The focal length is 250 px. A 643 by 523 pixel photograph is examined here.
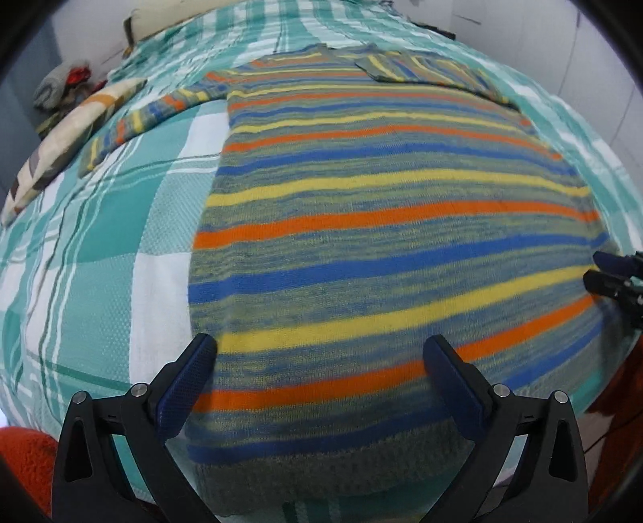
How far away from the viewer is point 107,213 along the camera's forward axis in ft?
0.464

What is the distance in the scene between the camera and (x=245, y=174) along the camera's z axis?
5.72 inches

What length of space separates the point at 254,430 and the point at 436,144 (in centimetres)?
20.6

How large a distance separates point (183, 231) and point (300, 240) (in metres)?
0.071

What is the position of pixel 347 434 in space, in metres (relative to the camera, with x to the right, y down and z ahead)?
(0.012, 0.069, 0.085)

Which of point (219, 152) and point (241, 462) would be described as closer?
point (241, 462)

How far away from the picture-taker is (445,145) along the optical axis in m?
0.152

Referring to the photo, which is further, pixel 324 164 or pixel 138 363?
pixel 324 164

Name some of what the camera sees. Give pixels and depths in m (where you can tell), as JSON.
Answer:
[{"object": "teal-and-white plaid bedspread", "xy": [113, 225], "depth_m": 0.134}, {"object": "patterned pillow", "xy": [76, 133]}]

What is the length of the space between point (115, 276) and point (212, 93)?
233mm

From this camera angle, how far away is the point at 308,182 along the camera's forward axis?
138 millimetres

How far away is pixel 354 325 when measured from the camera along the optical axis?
0.102 metres

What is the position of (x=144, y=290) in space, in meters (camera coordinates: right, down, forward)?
(-0.095, 0.013, 0.112)

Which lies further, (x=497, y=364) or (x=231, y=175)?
(x=231, y=175)

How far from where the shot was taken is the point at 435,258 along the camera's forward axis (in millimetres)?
112

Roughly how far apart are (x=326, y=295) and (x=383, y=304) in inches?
0.99

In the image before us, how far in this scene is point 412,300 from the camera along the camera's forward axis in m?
0.105

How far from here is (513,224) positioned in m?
0.117
